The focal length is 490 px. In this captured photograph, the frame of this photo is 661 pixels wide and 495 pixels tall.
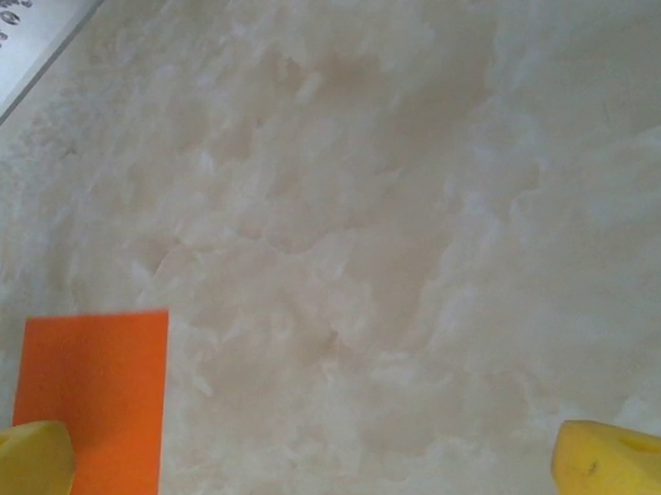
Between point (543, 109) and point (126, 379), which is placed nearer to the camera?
point (543, 109)

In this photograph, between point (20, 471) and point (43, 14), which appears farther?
point (43, 14)

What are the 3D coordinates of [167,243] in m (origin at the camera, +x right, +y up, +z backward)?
(-0.102, 0.002, -0.304)

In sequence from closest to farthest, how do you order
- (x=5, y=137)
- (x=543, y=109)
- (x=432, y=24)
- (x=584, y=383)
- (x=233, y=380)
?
1. (x=584, y=383)
2. (x=543, y=109)
3. (x=432, y=24)
4. (x=233, y=380)
5. (x=5, y=137)

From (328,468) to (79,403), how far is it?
0.21m

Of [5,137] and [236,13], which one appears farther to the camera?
[5,137]

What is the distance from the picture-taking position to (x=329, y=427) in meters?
0.21

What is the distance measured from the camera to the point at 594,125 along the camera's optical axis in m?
0.17

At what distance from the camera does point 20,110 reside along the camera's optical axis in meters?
0.49

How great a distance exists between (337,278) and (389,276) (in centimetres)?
2.7

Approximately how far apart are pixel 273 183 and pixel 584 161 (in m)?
0.15

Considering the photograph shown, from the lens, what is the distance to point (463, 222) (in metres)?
0.20

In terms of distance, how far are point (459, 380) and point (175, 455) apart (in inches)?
6.73

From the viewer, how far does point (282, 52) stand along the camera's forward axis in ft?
0.90

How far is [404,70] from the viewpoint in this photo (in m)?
0.22

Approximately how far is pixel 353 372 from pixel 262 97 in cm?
16.0

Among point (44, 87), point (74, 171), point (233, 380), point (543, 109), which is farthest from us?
point (44, 87)

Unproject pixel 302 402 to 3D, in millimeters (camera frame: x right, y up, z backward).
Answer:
(-13, -71, -223)

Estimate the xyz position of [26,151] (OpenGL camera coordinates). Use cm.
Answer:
(-29.3, 9.3, -46.0)

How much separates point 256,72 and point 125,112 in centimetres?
13.7

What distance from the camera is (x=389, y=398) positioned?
19.9 cm

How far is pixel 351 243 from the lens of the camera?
0.22 m

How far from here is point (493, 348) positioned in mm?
180
